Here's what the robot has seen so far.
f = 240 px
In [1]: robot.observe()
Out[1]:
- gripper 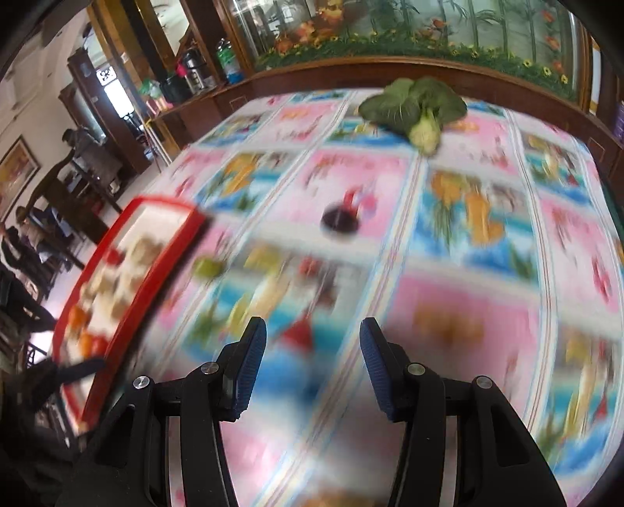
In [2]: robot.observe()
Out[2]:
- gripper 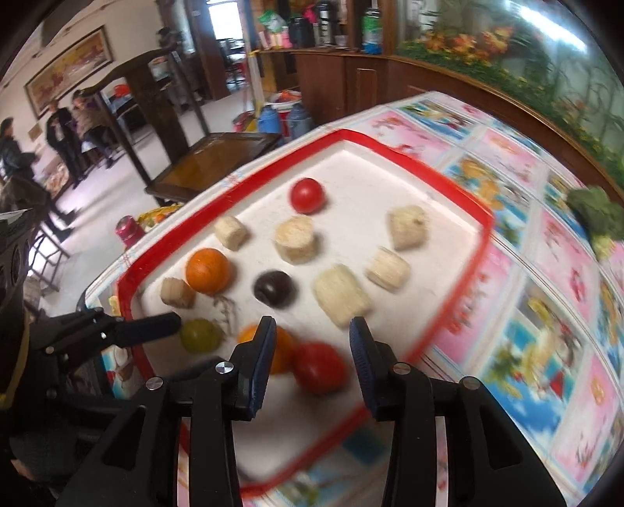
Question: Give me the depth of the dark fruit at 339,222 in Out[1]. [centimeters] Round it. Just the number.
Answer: 21

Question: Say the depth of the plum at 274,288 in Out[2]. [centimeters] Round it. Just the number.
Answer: 15

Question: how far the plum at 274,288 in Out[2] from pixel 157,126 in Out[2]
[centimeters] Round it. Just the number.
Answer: 90

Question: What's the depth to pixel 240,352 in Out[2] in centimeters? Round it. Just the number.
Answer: 9

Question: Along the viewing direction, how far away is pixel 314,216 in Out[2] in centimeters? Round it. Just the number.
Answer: 21

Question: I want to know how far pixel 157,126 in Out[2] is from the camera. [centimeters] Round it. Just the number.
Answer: 65

